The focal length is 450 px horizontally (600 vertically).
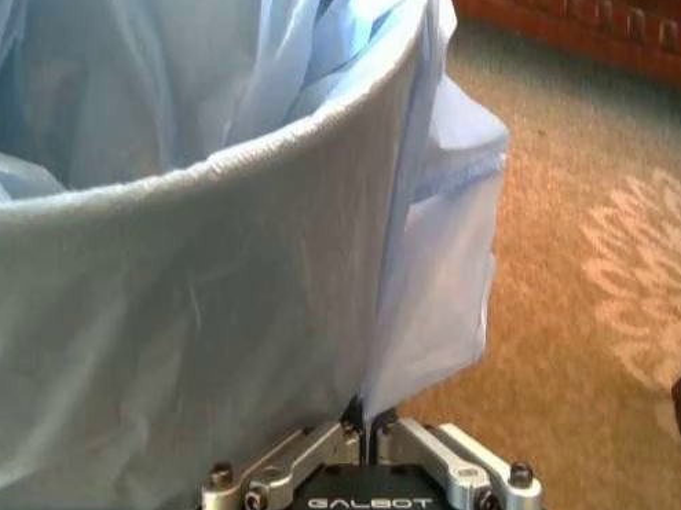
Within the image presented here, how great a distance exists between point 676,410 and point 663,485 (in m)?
0.068

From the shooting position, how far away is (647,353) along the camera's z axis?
44.1 centimetres

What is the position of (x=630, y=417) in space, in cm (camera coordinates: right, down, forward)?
(25.7, 10.8, 39.7)

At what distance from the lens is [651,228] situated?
1.817 ft

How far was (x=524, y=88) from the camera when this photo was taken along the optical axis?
2.276ft

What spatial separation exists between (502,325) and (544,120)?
0.326 metres

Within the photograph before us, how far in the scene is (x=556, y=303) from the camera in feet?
1.510

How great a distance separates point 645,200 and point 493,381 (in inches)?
13.86

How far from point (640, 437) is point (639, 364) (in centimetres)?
6.5

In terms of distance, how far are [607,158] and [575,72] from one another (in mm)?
179

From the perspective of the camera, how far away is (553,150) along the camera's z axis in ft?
2.017

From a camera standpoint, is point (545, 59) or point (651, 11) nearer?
point (651, 11)

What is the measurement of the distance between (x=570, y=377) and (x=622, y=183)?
0.291 m

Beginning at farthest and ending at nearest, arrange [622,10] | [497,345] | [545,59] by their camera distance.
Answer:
[545,59]
[622,10]
[497,345]

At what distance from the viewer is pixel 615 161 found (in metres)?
0.625

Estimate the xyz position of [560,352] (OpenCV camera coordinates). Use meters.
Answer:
(0.208, 0.069, 0.424)

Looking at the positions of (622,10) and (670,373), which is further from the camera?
(622,10)

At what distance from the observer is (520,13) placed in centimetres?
58.9

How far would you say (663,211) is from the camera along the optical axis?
0.578 meters

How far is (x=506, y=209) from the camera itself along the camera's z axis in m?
0.531

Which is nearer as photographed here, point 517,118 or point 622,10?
point 622,10

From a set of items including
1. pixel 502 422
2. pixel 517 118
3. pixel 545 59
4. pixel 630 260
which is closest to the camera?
pixel 502 422

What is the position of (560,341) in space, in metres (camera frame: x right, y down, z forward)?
(0.212, 0.063, 0.433)
